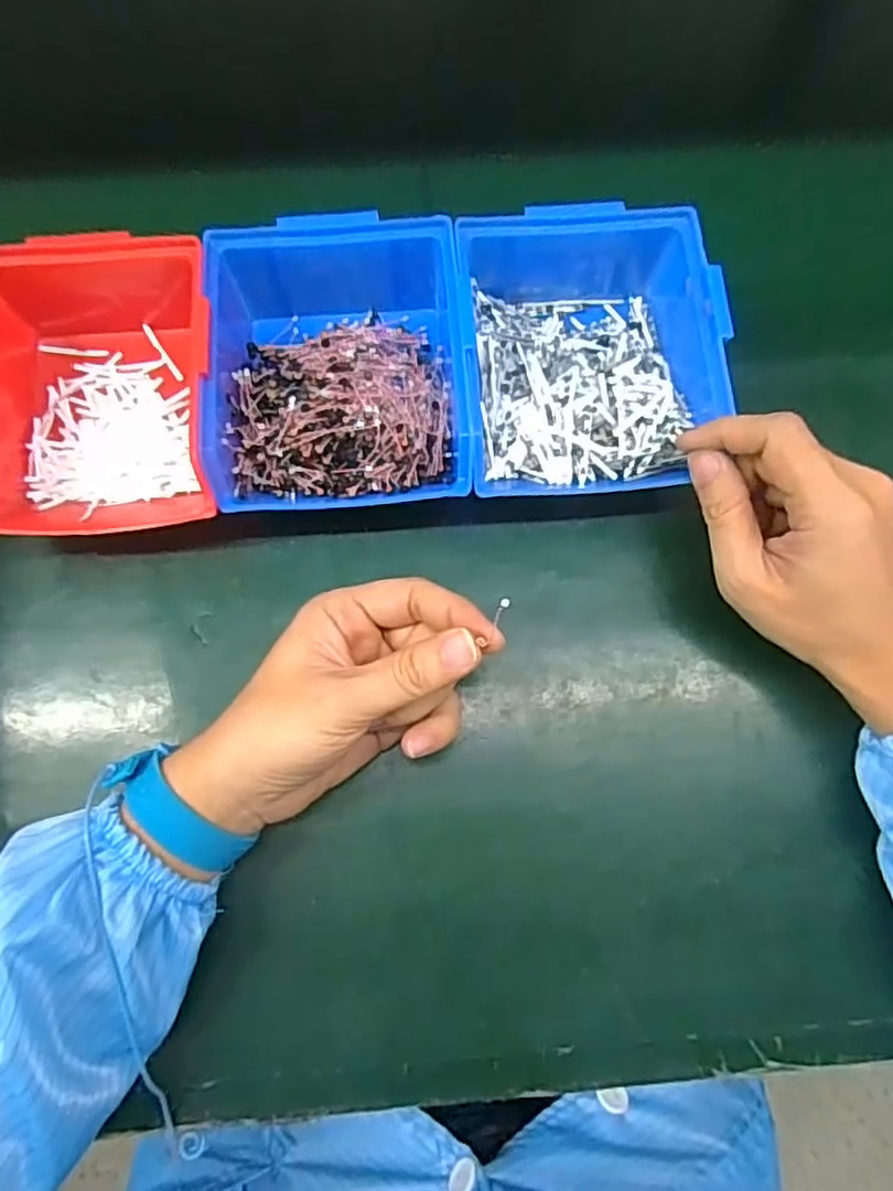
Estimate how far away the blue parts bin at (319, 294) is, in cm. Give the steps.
Endpoints: (336, 215), (336, 509)
Real span ≈ 15.0 cm
Apparent span = 509 − 215 = 294 px
Focal length ≈ 690 px
Distance from the camera = focal length × real span / apparent span = 690 × 15.0 / 294 = 35.2 cm
